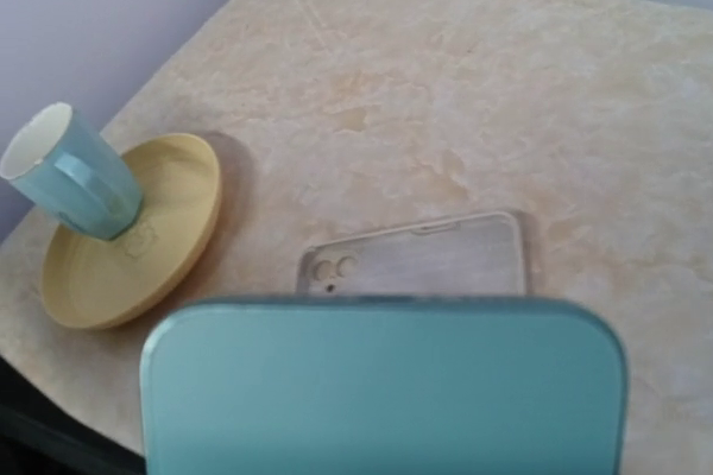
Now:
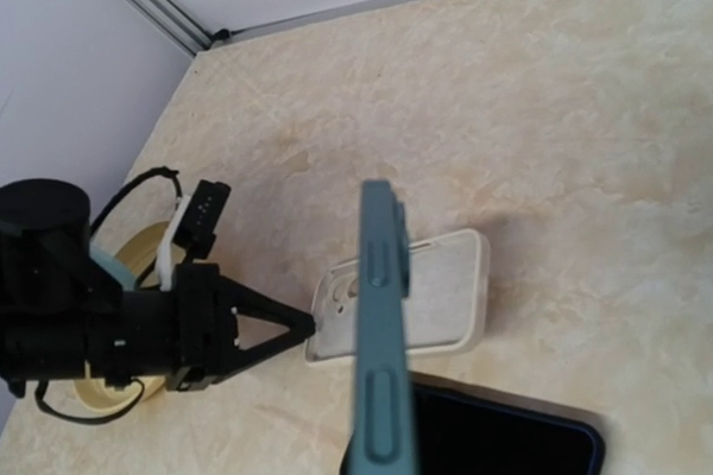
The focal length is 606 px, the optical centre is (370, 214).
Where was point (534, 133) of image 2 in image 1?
[634, 180]
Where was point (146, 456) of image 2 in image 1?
[97, 389]
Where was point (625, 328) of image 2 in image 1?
[682, 441]
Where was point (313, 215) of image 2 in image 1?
[355, 184]
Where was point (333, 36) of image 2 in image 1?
out of view
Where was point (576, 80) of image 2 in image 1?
[697, 136]
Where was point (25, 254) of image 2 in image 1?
moved
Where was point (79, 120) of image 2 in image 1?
out of view
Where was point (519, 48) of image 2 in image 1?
[639, 76]
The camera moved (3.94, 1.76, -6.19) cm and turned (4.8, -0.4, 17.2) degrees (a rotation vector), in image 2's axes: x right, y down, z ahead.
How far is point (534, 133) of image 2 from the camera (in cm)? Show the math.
In image 1: (634, 180)
Lens distortion: too large to triangulate
Depth by eye ~ 41.5 cm
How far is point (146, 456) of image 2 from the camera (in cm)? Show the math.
In image 1: (97, 389)
Lens distortion: too large to triangulate
Depth by eye ~ 47.9 cm
